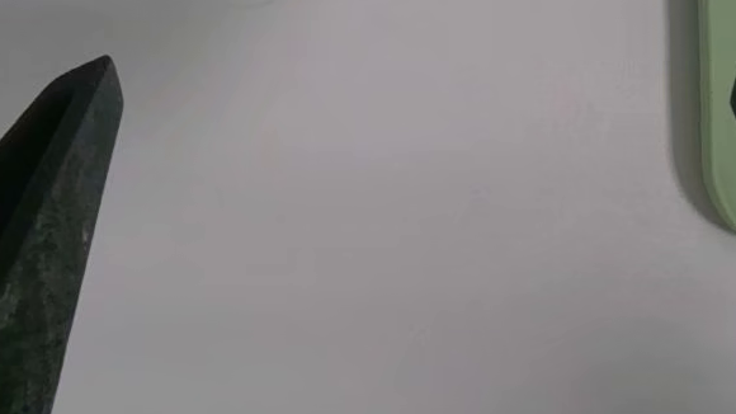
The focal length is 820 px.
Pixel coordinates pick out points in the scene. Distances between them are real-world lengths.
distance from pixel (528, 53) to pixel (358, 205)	79 mm
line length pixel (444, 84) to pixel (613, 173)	67 mm
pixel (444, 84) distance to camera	281 mm
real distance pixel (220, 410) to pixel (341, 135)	105 mm
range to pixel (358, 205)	286 mm
